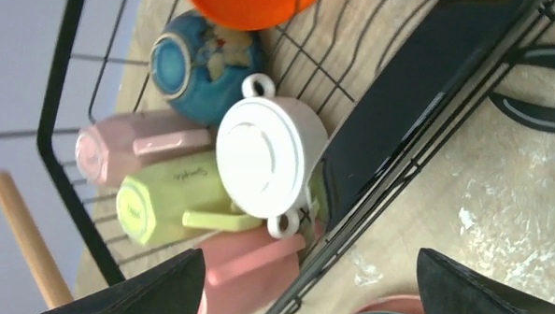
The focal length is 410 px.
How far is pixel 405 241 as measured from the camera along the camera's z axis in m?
0.348

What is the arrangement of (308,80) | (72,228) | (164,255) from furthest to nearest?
(72,228)
(164,255)
(308,80)

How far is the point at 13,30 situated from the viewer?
50.6 cm

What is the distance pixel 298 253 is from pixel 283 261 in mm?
24

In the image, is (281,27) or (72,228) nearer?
(281,27)

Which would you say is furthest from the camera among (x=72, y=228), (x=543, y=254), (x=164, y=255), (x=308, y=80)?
(x=72, y=228)

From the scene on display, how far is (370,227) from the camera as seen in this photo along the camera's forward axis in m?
0.369

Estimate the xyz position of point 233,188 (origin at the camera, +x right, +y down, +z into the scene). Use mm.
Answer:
(-39, 28, 371)

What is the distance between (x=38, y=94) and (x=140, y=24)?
166 millimetres

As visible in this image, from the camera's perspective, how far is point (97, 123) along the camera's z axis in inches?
16.34

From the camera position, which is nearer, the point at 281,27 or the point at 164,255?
the point at 281,27

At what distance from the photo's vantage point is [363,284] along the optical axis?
0.381m

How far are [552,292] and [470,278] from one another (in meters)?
0.238

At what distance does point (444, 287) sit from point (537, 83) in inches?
8.67

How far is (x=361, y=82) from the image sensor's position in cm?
35.3

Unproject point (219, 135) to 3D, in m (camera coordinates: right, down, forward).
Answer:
(-0.053, -0.020, 0.385)

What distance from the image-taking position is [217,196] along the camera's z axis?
39.0cm

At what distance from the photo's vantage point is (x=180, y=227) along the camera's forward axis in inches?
14.73

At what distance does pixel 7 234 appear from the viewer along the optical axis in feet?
2.235

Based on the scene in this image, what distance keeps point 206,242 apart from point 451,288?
0.276m

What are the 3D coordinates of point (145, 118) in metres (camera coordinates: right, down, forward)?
(-0.136, -0.040, 0.434)

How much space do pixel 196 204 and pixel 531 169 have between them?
277 millimetres

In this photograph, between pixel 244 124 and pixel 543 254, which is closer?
pixel 543 254
